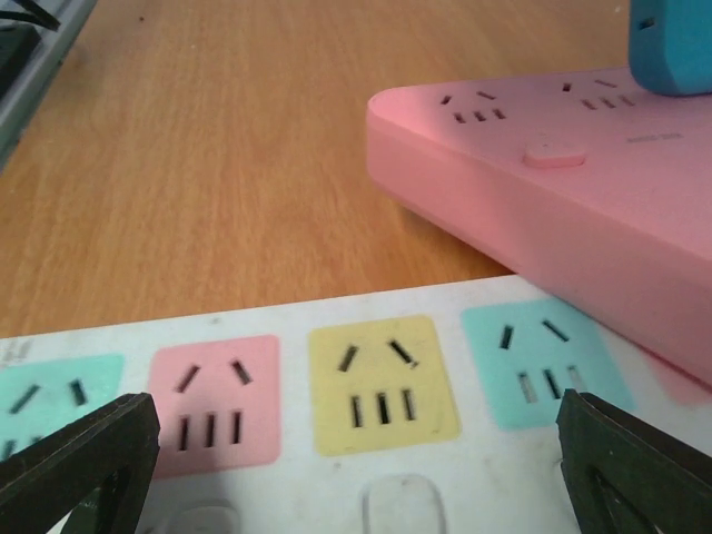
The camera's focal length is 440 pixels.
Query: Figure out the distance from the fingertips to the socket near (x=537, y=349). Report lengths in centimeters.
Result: I estimate 5.1 centimeters.
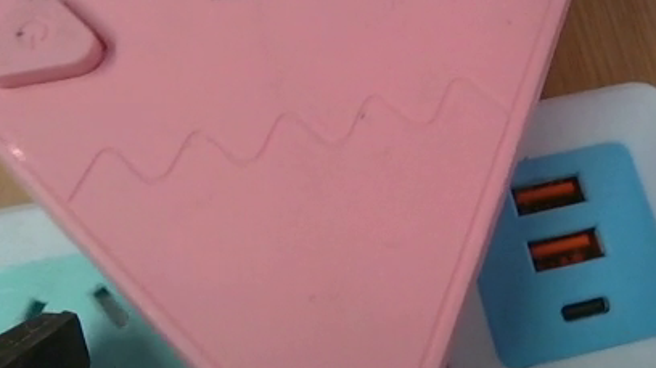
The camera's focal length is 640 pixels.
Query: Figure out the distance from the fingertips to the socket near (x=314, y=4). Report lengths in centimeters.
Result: I estimate 5.2 centimeters.
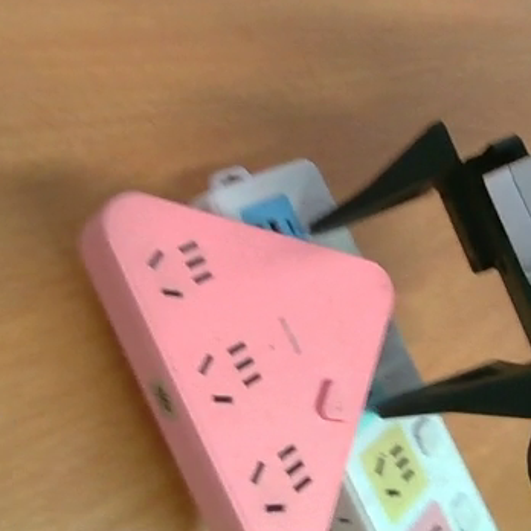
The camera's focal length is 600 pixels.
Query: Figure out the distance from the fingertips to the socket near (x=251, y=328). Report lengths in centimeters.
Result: I estimate 13.0 centimeters.
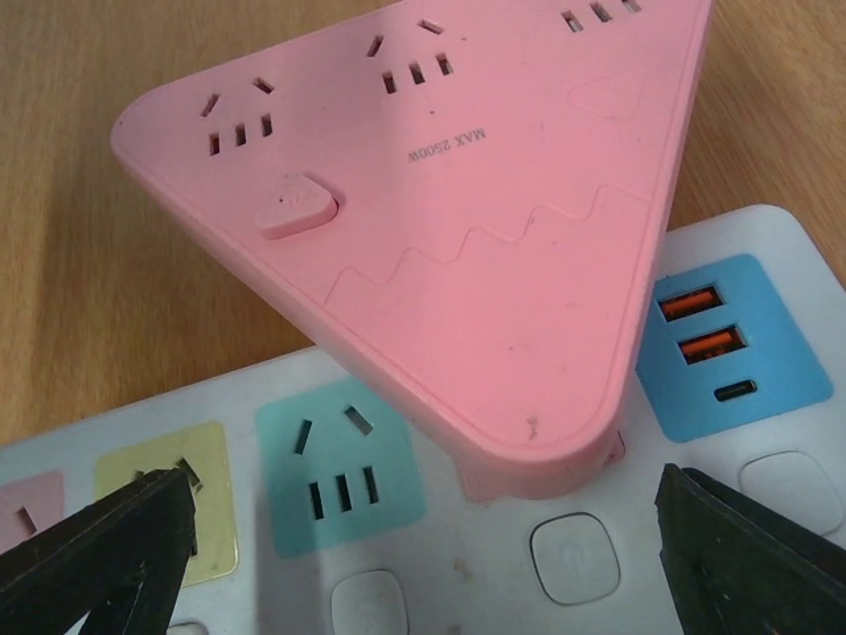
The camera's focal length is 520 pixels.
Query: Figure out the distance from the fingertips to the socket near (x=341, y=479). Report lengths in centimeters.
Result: I estimate 2.4 centimeters.
